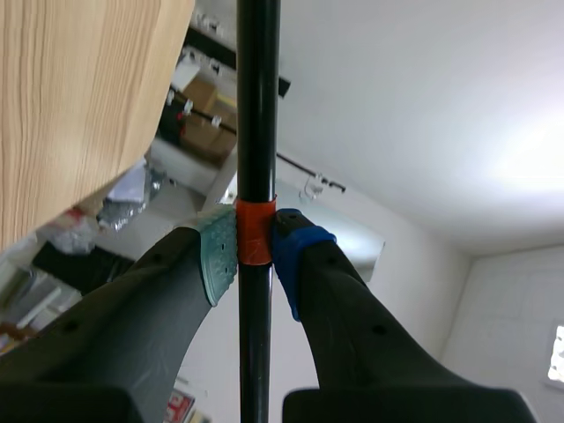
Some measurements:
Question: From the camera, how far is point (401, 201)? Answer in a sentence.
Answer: Relative to the camera, point (401, 201) sits at a depth of 2.452 metres.

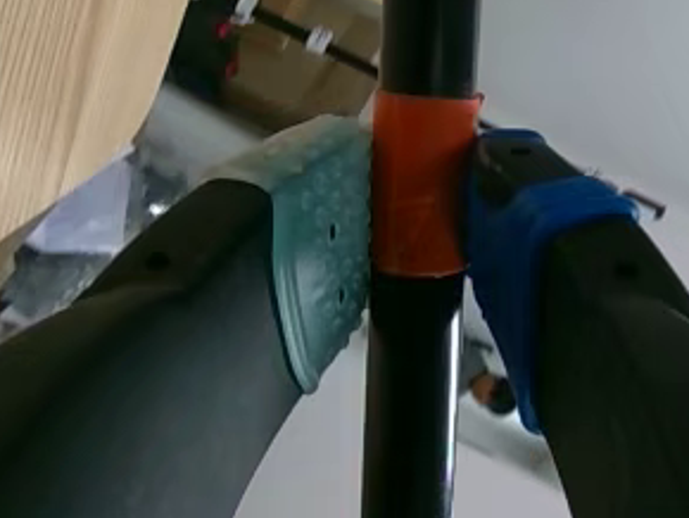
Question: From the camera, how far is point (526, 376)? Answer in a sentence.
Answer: Relative to the camera, point (526, 376) sits at a depth of 0.105 metres.

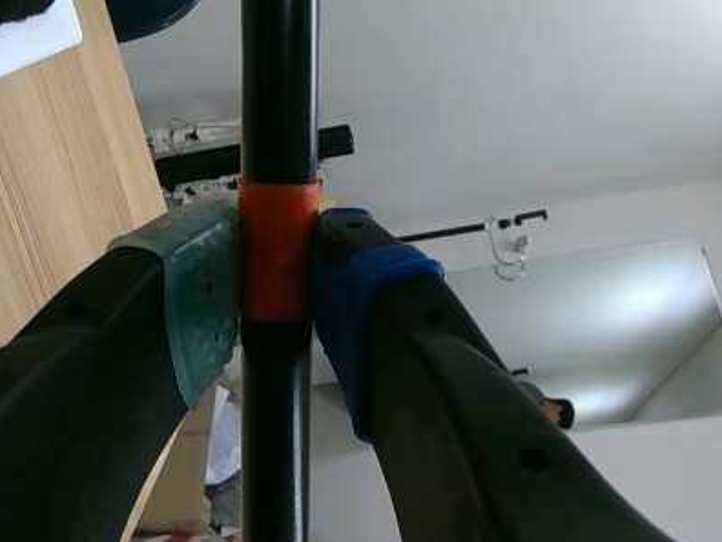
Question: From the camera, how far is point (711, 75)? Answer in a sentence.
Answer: Relative to the camera, point (711, 75) sits at a depth of 2.097 metres.

